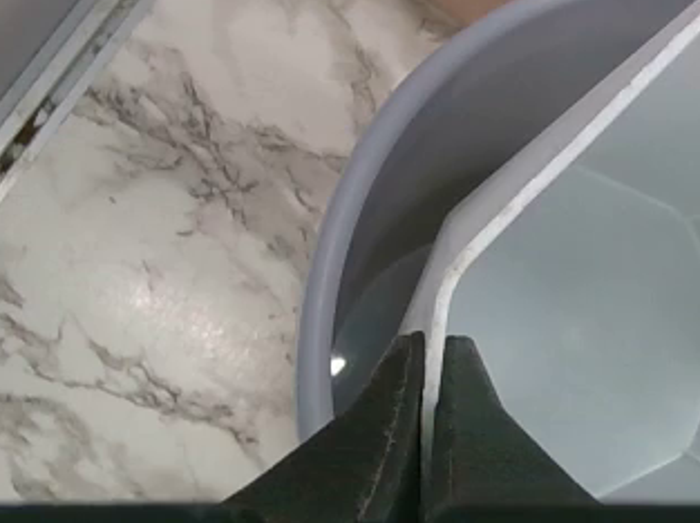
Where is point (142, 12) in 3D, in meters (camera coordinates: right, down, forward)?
(-0.120, -0.146, 0.531)

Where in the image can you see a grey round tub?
[446, 124]

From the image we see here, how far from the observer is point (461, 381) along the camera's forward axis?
0.117 meters

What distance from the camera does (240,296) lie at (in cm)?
50.4

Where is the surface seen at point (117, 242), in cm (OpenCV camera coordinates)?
(-12.5, -1.1, 50.3)

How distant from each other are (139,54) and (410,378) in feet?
1.467

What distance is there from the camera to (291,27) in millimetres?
538

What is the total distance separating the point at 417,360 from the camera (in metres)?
0.128

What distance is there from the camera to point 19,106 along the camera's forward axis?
0.531 metres

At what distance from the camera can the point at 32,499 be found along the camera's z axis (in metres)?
0.479

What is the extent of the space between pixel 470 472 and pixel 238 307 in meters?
0.423

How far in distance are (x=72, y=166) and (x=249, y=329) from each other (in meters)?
0.133

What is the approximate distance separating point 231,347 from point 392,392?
39.2cm

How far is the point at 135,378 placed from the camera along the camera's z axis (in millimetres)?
490

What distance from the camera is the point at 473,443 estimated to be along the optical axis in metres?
0.094
